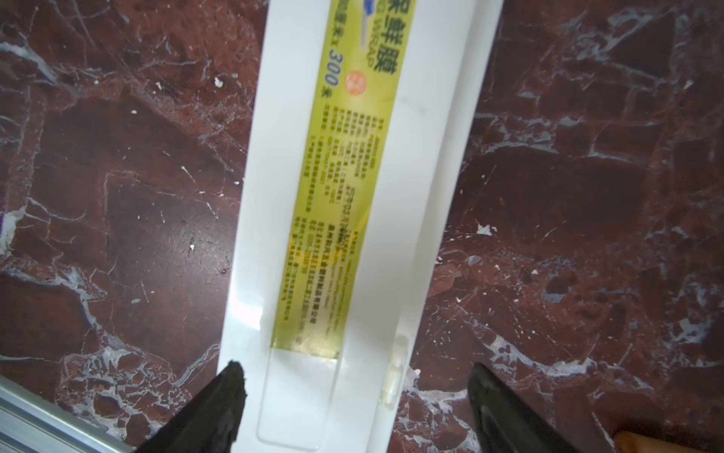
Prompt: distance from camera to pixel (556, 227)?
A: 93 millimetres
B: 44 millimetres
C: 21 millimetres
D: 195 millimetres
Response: D

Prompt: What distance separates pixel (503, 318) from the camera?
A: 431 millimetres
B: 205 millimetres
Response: B

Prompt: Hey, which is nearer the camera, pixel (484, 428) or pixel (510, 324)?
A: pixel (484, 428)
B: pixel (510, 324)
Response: A

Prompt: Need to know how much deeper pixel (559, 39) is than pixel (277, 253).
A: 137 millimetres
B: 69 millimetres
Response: B

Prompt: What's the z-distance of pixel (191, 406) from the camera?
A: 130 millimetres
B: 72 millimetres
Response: B

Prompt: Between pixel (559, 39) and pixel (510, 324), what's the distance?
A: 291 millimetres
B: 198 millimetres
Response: B

